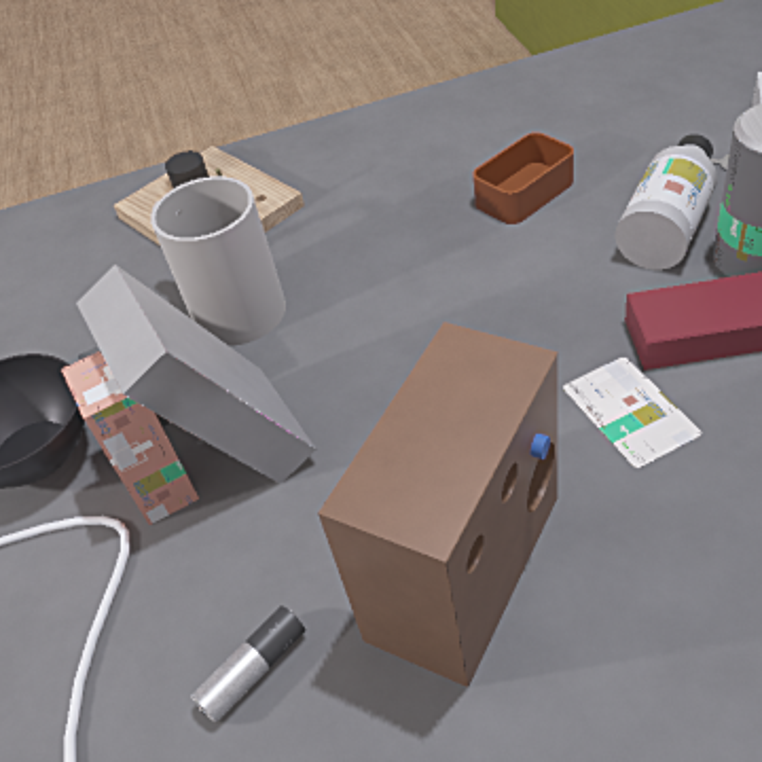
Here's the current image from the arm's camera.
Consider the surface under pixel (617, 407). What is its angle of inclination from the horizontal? Roughly 0°
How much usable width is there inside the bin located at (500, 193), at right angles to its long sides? Roughly 48 mm
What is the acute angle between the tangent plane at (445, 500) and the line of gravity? Roughly 90°
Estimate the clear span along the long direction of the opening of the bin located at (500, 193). Roughly 81 mm
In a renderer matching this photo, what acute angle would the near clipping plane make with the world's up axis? Roughly 47°
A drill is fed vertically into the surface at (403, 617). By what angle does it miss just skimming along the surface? Roughly 0°
